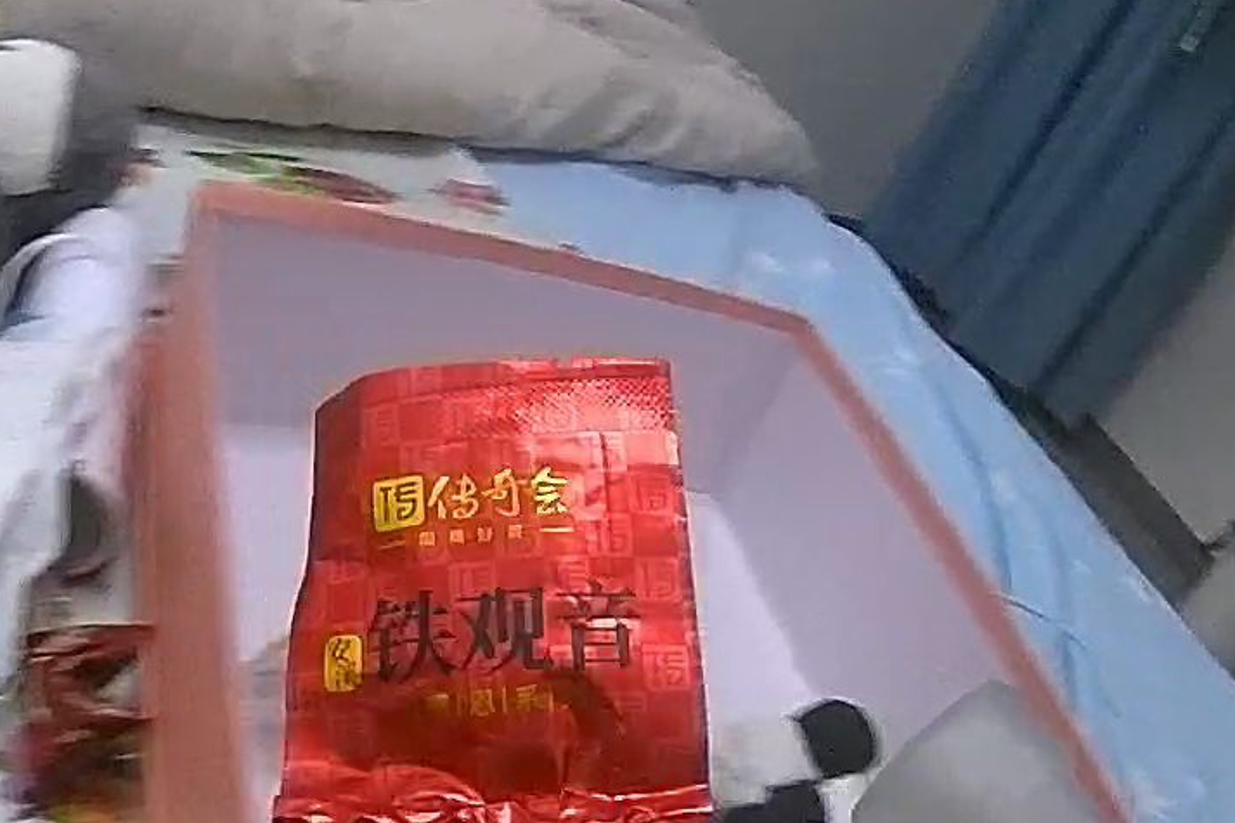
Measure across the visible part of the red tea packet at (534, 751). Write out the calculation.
True size ≈ 5.0 cm
Edges: (285, 748), (705, 754)
Size in pixels = √((705 − 285)² + (754 − 748)²) = 420 px
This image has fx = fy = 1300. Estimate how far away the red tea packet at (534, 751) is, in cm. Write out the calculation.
Distance = focal length × true size / size in pixels = 1300 × 5.0 / 420 = 15.5 cm
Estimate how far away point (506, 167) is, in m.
0.910
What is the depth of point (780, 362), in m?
0.635
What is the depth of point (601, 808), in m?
0.149
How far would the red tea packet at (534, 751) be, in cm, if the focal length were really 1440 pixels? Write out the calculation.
Distance = focal length × true size / size in pixels = 1440 × 5.0 / 420 = 17.1 cm
